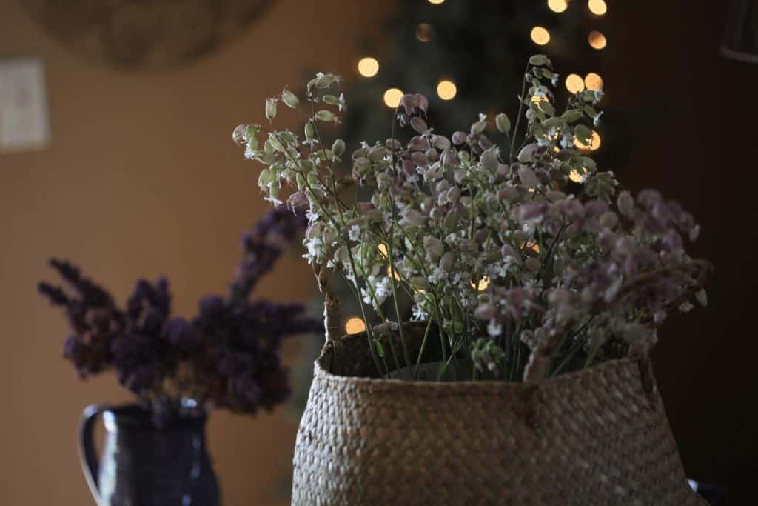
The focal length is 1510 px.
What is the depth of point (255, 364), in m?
1.324
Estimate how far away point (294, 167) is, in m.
1.174
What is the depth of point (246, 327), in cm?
131.4
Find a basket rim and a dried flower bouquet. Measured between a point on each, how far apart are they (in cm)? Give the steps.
Basket rim: pixel (462, 383), depth ≈ 107.3 cm
Dried flower bouquet: pixel (483, 232), depth ≈ 113.1 cm
Offset in the image plane ≈ 10.9 cm
Depth offset = 113.1 - 107.3 = 5.8 cm
Total distance = sqrt(offset in the image plane^2 + depth offset^2) = sqrt(10.9^2 + 5.8^2) = 12.3 cm
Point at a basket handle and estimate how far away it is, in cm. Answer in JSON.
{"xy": [330, 317], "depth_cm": 121.9}
